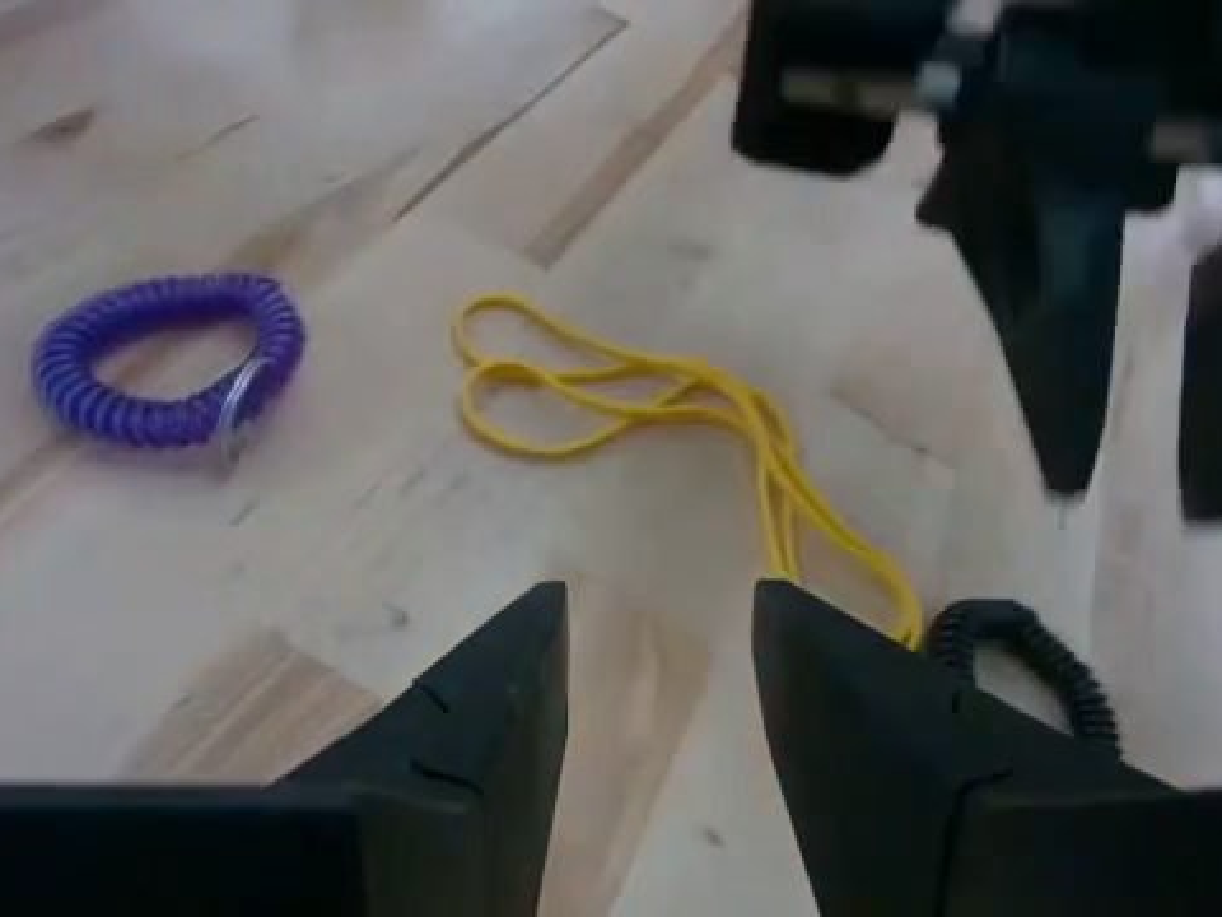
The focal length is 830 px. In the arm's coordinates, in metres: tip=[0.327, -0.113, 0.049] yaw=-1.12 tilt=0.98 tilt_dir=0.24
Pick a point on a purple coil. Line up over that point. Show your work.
Purple coil: pixel (164, 304)
Going straight down, the gripper lands at: (547, 745)
Error right in the image ≈ -0.094 m
Error up in the image ≈ 0.090 m
Image right, in the arm's axes = (cos(yaw), sin(yaw)) = (cos(-1.12), sin(-1.12)) = (0.436, -0.900)
Image up, in the arm's axes = (-sin(yaw), cos(yaw)) = (0.900, 0.436)
Move = error right · image right + error up · image up = -0.094 · (0.436, -0.900) + 0.090 · (0.900, 0.436) = (0.040, 0.124) m
Goal = tip + move = (0.327, -0.113) + (0.040, 0.124) = (0.367, 0.011) m
Length of the move = √(0.040² + 0.124²) = 0.130 m
Already lined up (within 0.02 m)? 0.130 ≥ 0.02, so no
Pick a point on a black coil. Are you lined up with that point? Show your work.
Black coil: pixel (983, 622)
Going straight down, the gripper lands at: (547, 745)
Error right in the image ≈ 0.105 m
Error up in the image ≈ 0.036 m
Image right, in the arm's axes = (cos(yaw), sin(yaw)) = (cos(-1.12), sin(-1.12)) = (0.436, -0.900)
Image up, in the arm's axes = (-sin(yaw), cos(yaw)) = (0.900, 0.436)
Move = error right · image right + error up · image up = 0.105 · (0.436, -0.900) + 0.036 · (0.900, 0.436) = (0.078, -0.079) m
Goal = tip + move = (0.327, -0.113) + (0.078, -0.079) = (0.405, -0.192) m
Length of the move = √(0.078² + (-0.079)²) = 0.111 m
Lined up (within 0.02 m)? 0.111 ≥ 0.02, so no
